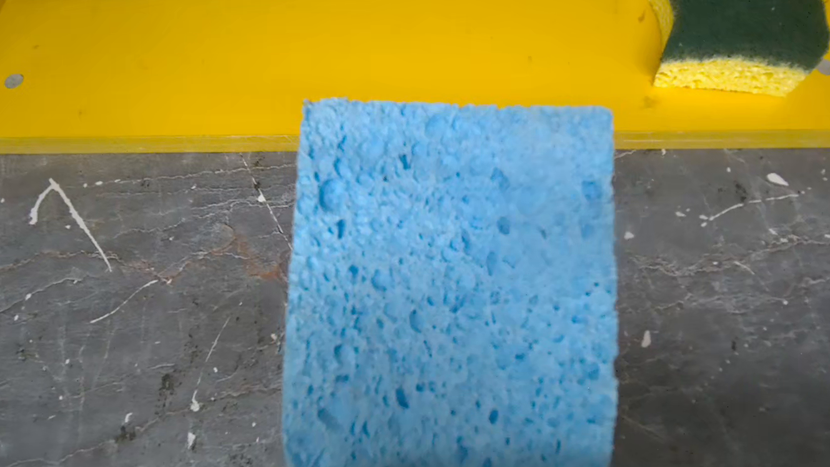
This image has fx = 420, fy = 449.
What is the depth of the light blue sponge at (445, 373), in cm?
7.4
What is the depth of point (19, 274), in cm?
20.4
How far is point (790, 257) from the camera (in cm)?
18.5
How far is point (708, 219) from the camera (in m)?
0.194
